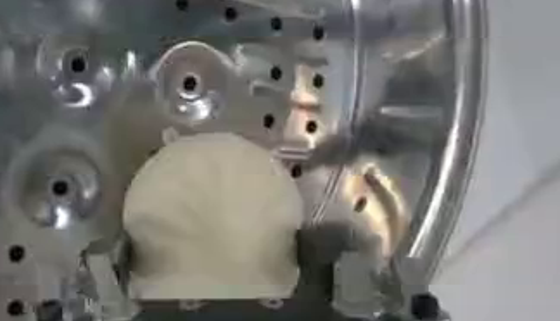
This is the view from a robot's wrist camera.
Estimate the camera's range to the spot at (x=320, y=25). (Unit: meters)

0.272 meters.

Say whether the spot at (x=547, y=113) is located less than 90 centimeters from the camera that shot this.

Yes.

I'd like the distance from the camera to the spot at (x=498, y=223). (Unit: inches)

22.9 inches.

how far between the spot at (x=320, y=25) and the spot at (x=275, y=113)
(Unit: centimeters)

4.8 centimeters.

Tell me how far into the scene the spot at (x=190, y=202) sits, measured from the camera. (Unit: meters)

0.199 meters.

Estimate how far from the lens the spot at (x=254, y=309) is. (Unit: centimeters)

13.4 centimeters.

